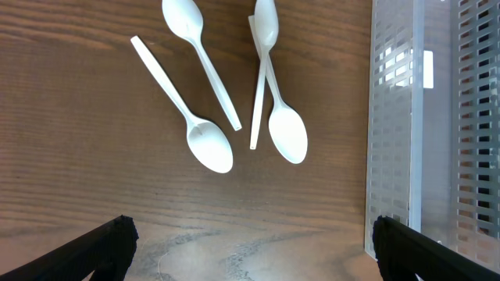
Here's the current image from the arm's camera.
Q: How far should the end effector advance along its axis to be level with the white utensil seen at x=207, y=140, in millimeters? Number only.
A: 159
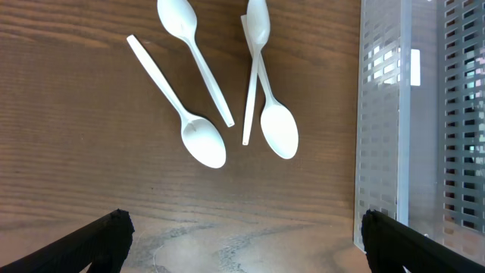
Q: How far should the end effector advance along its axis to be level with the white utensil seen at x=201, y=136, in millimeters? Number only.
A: 159
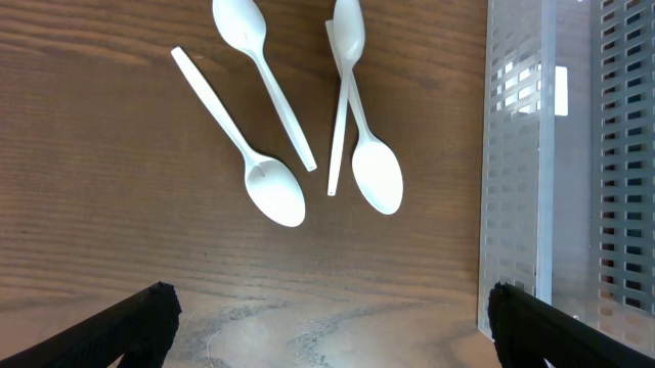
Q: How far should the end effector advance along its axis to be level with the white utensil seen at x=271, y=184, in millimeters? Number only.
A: 159
